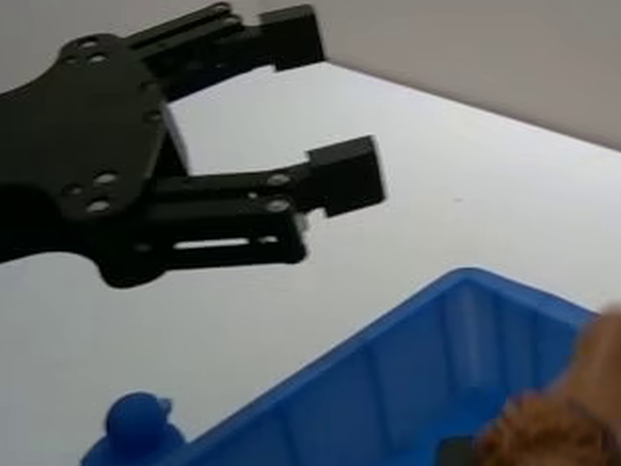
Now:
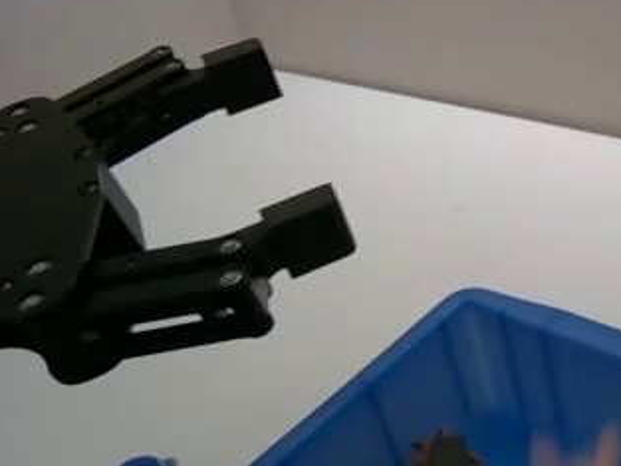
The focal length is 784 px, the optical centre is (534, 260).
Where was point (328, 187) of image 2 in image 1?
[368, 139]
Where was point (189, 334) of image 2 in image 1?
[231, 254]
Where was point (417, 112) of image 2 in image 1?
[422, 102]
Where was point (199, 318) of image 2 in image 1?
[244, 241]
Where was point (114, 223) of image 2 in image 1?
[170, 150]
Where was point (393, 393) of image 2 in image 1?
[388, 354]
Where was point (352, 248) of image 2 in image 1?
[382, 198]
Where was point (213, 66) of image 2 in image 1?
[268, 25]
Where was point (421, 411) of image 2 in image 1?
[411, 375]
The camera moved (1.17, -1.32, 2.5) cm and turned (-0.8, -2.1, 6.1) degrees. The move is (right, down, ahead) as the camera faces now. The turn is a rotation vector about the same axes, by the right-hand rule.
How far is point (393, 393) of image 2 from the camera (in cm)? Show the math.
Same point in image 1: (388, 354)
Lens distortion: small
With the camera's turn undone = (388, 354) rotated by (0.8, 2.1, -6.1) degrees = (428, 356)
Disparity in y = 356 − 393 = -37 px
Pixels from centre = 356 − 260 = 96 px
Depth = (focal length × move down − pixels from centre × move ahead) ÷ disparity = (784 × (-1.32) − 96 × 2.5) ÷ (-37) = (-1034.88 − 240) ÷ (-37) = -1274.88 ÷ (-37) = 34.5 cm
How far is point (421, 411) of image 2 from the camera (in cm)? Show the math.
Same point in image 1: (411, 375)
Lens distortion: small
With the camera's turn undone = (411, 375) rotated by (0.8, 2.1, -6.1) degrees = (453, 374)
Disparity in y = 374 − 411 = -37 px
Pixels from centre = 374 − 260 = 114 px
Depth = (focal length × move down − pixels from centre × move ahead) ÷ disparity = (784 × (-1.32) − 114 × 2.5) ÷ (-37) = (-1034.88 − 285) ÷ (-37) = -1319.88 ÷ (-37) = 35.7 cm
